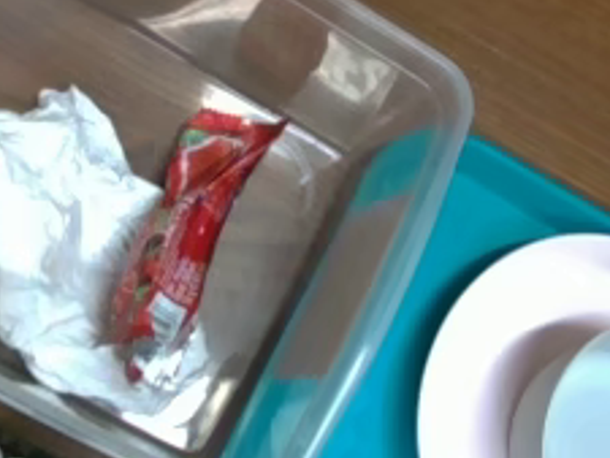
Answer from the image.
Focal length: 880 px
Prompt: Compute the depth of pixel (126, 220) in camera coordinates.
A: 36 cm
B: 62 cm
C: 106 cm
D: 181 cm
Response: A

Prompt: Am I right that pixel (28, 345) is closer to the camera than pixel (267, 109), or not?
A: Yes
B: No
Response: A

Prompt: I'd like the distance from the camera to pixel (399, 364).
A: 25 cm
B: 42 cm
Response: B

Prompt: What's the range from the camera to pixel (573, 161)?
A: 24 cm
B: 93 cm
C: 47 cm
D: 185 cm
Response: C

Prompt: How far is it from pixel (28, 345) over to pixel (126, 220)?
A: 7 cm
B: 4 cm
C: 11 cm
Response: A

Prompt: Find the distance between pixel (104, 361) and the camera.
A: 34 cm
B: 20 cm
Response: A

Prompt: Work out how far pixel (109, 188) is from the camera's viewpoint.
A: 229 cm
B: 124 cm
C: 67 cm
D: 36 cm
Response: D

